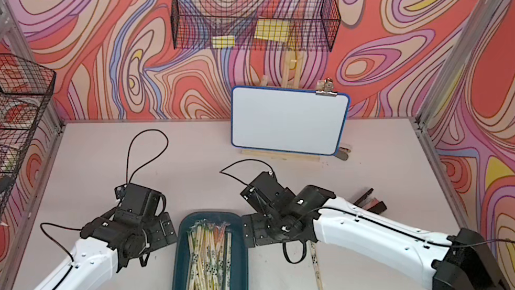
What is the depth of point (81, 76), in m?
1.138
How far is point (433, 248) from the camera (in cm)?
48.2
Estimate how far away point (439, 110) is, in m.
1.191
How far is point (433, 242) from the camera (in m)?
0.485
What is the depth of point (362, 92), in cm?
117.8
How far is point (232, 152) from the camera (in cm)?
111.4
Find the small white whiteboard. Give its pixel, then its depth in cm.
(296, 120), 99.9 cm
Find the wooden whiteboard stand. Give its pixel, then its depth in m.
(291, 70), 0.936 m
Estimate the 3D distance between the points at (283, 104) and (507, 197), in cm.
56.8
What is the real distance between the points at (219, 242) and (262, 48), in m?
0.547
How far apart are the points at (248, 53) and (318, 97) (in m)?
0.258
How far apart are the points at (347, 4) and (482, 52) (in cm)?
37.2
